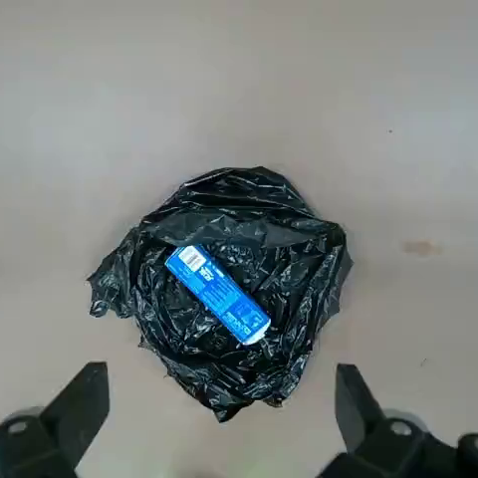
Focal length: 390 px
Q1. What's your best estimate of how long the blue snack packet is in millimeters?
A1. Around 189 millimeters.

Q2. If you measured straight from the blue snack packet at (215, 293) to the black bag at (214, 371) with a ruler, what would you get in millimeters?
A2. Around 139 millimeters.

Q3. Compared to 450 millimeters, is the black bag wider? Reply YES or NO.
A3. NO.

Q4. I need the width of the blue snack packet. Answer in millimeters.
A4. Around 57 millimeters.

